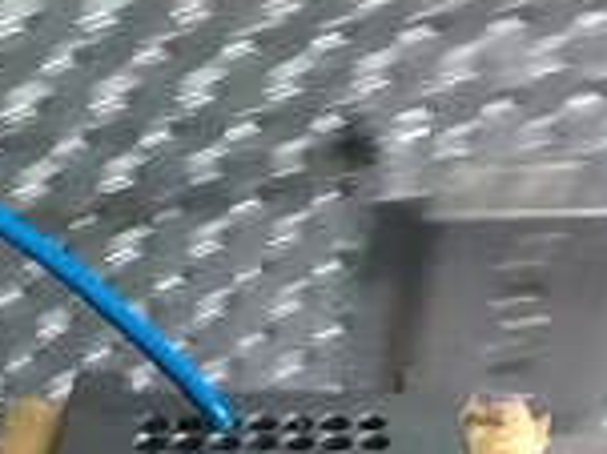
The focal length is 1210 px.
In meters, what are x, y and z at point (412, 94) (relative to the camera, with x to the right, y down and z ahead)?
(0.025, -0.030, 0.280)

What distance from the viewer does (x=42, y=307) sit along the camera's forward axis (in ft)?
0.97

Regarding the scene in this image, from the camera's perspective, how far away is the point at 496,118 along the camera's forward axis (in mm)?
286

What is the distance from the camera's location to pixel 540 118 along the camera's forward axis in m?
0.29

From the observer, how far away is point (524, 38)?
0.908ft

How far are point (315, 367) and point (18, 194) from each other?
90 millimetres

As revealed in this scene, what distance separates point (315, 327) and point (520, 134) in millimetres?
70

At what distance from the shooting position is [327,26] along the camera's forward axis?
269mm

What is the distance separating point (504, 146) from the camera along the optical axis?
0.952 ft

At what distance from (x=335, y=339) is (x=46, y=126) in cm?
9.3

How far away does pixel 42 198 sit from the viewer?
0.921 feet

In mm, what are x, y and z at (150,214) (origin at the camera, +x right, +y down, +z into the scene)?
(-36, -3, 287)

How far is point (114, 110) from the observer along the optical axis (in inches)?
10.71

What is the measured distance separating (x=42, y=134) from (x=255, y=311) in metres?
0.07

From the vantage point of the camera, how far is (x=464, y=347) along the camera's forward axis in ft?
1.04

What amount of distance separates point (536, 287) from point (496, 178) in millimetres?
34

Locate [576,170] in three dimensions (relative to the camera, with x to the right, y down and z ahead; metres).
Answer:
(0.066, -0.013, 0.296)

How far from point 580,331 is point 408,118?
81 millimetres
